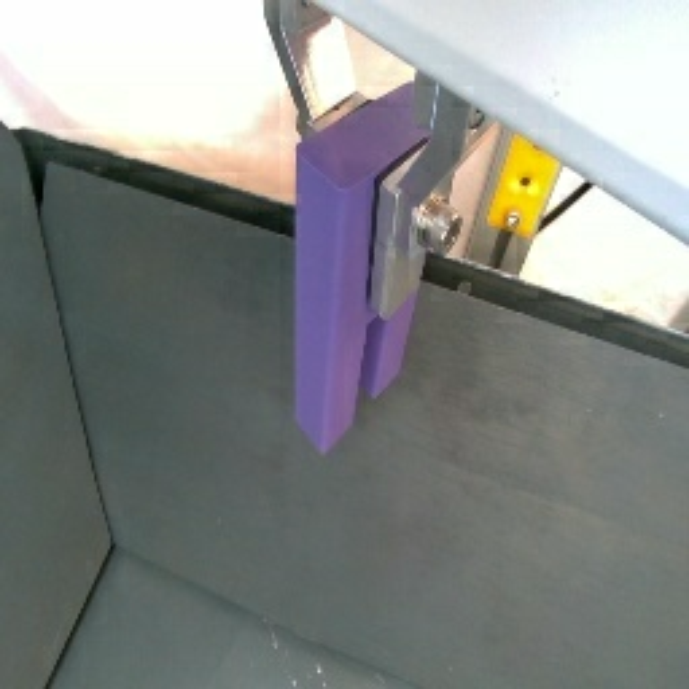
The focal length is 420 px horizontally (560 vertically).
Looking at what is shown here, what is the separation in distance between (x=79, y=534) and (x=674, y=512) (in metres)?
0.39

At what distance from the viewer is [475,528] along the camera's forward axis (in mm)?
269

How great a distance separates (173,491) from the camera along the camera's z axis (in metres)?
0.30

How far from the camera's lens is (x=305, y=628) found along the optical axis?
294 millimetres

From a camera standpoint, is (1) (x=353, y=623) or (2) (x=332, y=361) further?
(1) (x=353, y=623)

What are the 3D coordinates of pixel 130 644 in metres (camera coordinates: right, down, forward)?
(-0.145, 0.157, 0.293)

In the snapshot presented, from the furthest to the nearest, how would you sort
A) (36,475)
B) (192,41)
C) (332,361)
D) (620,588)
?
(192,41) → (36,475) → (620,588) → (332,361)

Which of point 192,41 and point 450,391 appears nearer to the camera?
point 450,391

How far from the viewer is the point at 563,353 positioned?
0.25 meters

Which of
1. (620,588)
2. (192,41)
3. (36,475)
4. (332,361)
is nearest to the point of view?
(332,361)

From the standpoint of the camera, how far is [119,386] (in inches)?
12.01

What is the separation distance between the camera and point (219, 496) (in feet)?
0.97

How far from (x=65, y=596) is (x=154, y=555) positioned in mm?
58

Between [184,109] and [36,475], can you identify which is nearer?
[36,475]

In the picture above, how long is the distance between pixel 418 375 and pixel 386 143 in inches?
6.07

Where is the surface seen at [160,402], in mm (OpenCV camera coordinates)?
(-126, 29, 300)

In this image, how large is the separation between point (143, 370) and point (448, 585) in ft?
0.78

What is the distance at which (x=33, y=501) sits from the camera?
0.28 meters

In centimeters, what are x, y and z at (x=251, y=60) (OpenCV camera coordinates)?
(-6.8, -17.2, 33.4)

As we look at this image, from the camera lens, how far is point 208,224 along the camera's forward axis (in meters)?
0.28

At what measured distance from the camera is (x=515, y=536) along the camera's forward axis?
265mm

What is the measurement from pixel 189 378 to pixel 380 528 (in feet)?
0.50

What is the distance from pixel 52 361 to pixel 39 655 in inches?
5.71
